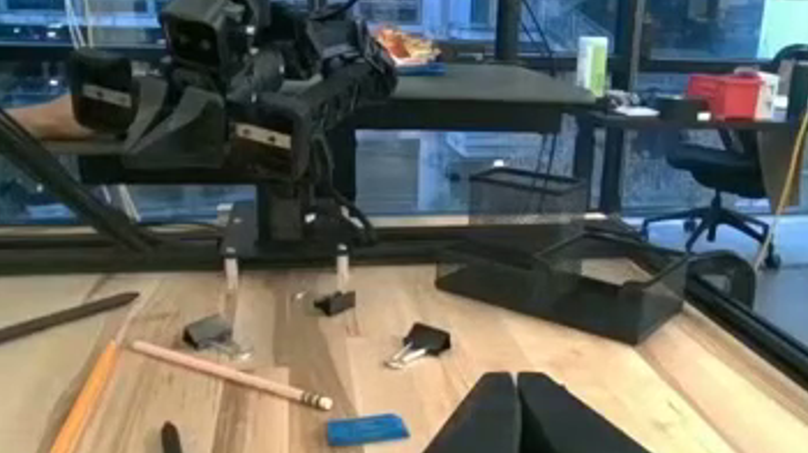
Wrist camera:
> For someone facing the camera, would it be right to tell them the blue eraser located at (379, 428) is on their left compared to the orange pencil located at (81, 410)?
Yes
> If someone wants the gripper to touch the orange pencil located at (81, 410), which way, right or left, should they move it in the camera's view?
Left
